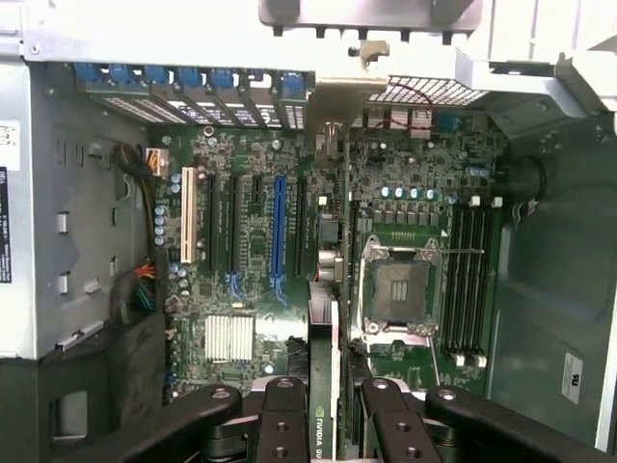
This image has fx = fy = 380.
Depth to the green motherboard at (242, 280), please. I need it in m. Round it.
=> 0.36 meters.
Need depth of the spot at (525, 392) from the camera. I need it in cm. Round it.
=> 30 centimeters.
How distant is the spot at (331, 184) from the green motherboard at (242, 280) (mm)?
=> 121 millimeters.
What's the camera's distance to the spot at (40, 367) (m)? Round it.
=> 0.21 meters.
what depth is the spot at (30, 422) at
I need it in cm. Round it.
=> 22 centimeters.
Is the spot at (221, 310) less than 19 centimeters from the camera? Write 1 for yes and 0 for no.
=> 0
